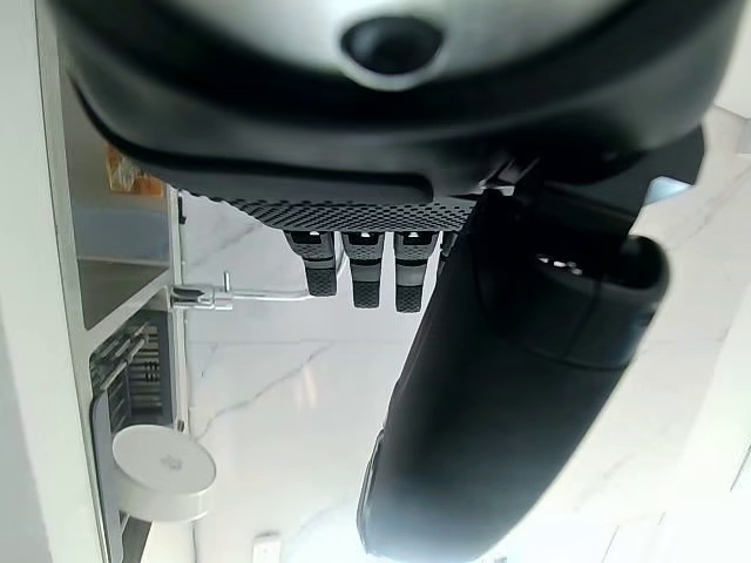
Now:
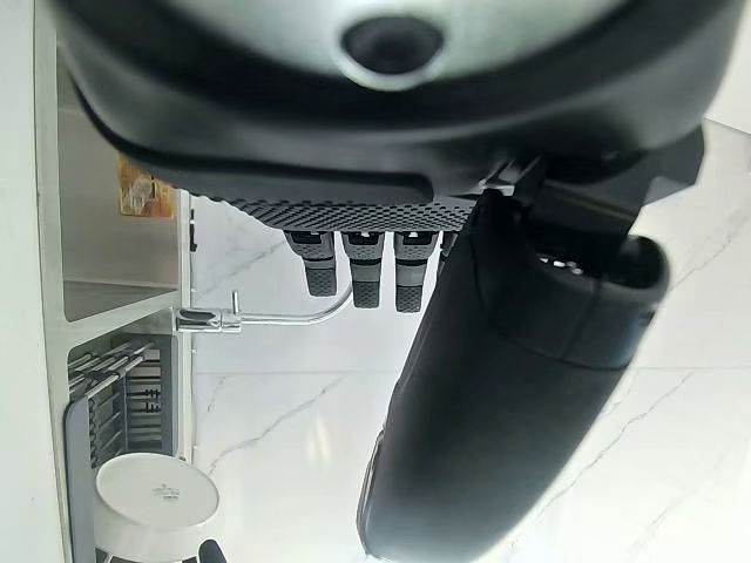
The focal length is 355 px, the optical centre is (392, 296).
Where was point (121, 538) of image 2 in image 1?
[137, 501]
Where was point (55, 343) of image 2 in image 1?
[79, 348]
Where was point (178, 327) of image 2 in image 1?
[173, 304]
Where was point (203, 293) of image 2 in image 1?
[193, 266]
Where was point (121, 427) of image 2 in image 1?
[124, 395]
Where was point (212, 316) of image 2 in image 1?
[204, 293]
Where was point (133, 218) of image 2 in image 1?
[124, 196]
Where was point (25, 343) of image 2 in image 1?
[57, 358]
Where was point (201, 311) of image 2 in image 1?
[193, 289]
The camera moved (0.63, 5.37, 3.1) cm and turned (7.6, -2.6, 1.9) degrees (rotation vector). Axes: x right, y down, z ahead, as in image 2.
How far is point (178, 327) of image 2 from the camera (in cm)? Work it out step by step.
In image 1: (173, 304)
Lens distortion: small
Without the rotation = (173, 304) rotated by (-7.6, 2.6, -1.9) degrees = (193, 358)
Shift in y = 358 − 327 = 31 px
Pixels from centre = 358 − 296 = 62 px
Depth = (focal length × move down − pixels from centre × move ahead) / shift = (355 × 5.37 − 62 × 3.1) / 31 = (1906.35 − 192.2) / 31 = 1714.15 / 31 = 55.3 cm
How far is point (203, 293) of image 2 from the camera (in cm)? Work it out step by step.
In image 1: (193, 266)
Lens distortion: small
Without the rotation = (193, 266) rotated by (-7.6, 2.6, -1.9) degrees = (214, 320)
Shift in y = 320 − 293 = 27 px
Pixels from centre = 320 − 296 = 24 px
Depth = (focal length × move down − pixels from centre × move ahead) / shift = (355 × 5.37 − 24 × 3.1) / 27 = (1906.35 − 74.4) / 27 = 1831.95 / 27 = 67.9 cm
